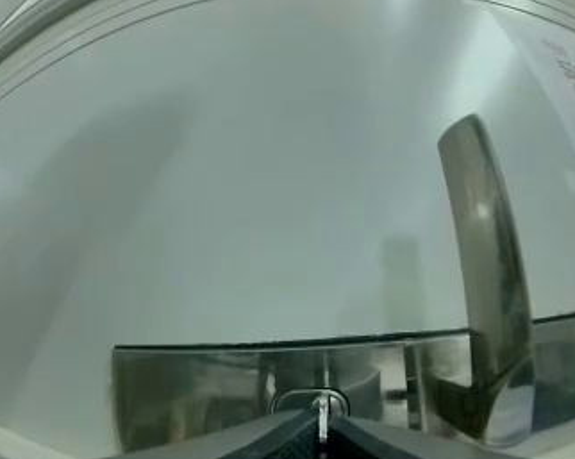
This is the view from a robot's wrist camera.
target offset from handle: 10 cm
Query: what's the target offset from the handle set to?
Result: 10 cm
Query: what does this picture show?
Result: it's a close-up of a pale, glossy surface, probably a door, with a shiny metal lever handle and plate, and the tip of a gripper at the bottom.
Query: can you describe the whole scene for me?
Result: a smooth, pale grey-white surface fills most of the view, with soft shadows and reflections on it. a shiny metal plate runs along the lower part, with a lever handle sticking up on the right. dark gripper parts poke in at the bottom, and a bit of paper with reddish marks shows at the top right.
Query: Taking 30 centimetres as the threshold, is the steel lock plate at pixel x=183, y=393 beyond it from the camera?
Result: no
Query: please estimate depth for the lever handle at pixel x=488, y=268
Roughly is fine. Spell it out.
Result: eight centimetres
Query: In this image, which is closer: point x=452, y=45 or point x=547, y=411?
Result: point x=547, y=411
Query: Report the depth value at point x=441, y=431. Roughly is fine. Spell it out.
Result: ten centimetres
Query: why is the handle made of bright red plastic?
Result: it isn't red plastic, it's a shiny silver-coloured metal-looking handle.
